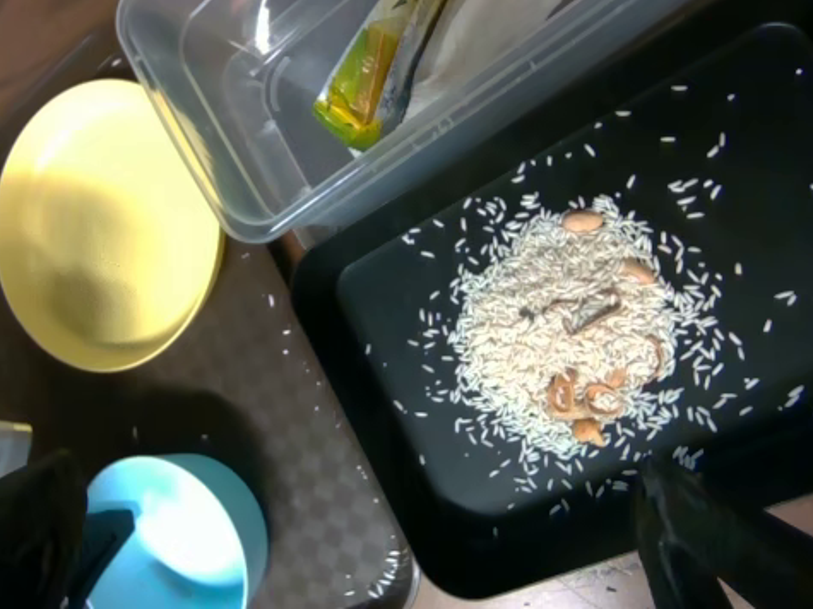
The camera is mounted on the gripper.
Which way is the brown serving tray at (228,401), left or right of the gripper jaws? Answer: left
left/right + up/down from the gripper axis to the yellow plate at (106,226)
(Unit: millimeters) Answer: 166 left and 39 down
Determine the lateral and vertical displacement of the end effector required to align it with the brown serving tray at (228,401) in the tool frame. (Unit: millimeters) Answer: 77 left and 129 down
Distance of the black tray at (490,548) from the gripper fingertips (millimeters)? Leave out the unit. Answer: 224
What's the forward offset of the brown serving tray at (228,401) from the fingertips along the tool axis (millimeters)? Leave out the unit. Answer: 214
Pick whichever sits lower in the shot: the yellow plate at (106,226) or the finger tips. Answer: the finger tips
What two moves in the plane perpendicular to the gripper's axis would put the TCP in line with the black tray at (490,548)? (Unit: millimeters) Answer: 71 right and 164 down
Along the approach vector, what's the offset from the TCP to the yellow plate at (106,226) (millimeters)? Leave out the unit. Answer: 285
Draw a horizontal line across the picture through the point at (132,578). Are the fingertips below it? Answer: no
